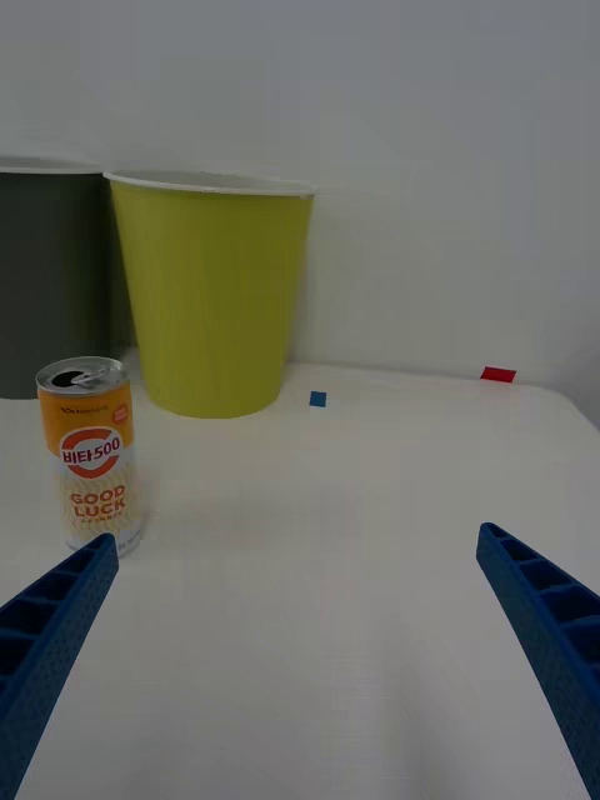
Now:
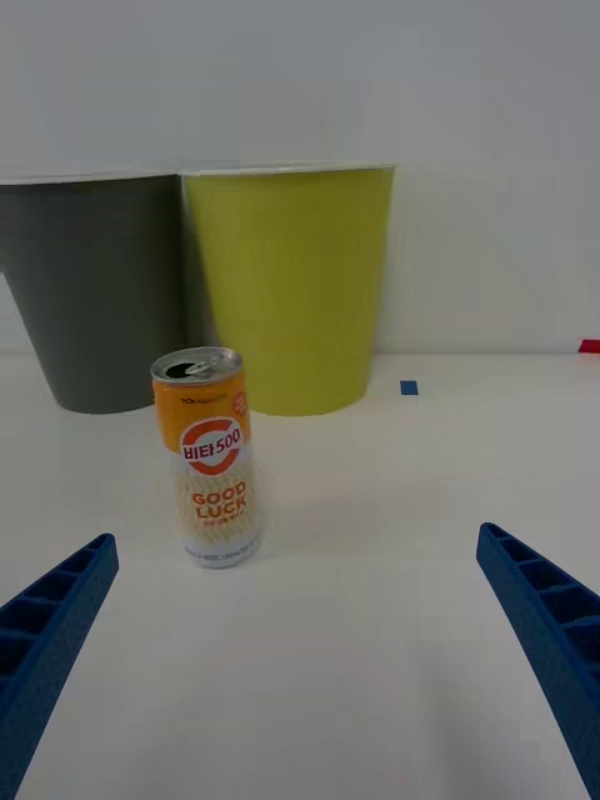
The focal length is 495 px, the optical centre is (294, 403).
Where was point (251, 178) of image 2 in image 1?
[169, 191]
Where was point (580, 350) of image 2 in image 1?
[482, 377]
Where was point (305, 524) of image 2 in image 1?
[187, 525]
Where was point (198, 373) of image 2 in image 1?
[83, 383]
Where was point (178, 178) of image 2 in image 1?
[102, 177]
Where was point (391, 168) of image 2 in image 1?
[310, 196]
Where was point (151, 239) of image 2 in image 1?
[73, 233]
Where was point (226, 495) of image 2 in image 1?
[104, 497]
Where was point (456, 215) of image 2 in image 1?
[379, 240]
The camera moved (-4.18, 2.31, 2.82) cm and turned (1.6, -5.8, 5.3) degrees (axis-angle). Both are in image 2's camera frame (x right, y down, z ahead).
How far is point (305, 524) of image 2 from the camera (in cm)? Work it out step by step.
In image 1: (187, 525)
Lens distortion: small
Corrected for the turn = (187, 525) rotated by (-1.6, 5.8, -5.3) degrees = (250, 545)
Parallax in x = 250 - 305 = -55 px
Pixels from centre = 250 - 294 = -44 px
Depth = (focal length · move right - pixels from centre · move ahead) / parallax = (495 · (-4.18) - (-44) · 2.82) / (-55) = (-2069.1 - (-124.08)) / (-55) = -1945.02 / (-55) = 35.4 cm
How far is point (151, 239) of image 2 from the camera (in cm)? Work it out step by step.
In image 1: (73, 233)
Lens distortion: small
Corrected for the turn = (73, 233) rotated by (-1.6, 5.8, -5.3) degrees = (119, 272)
Parallax in y = 272 - 239 = 33 px
Pixels from centre = 272 - 403 = -131 px
Depth = (focal length · move down - pixels from centre · move ahead) / parallax = (495 · 2.31 - (-131) · 2.82) / 33 = (1143.45 - (-369.42)) / 33 = 1512.87 / 33 = 45.8 cm
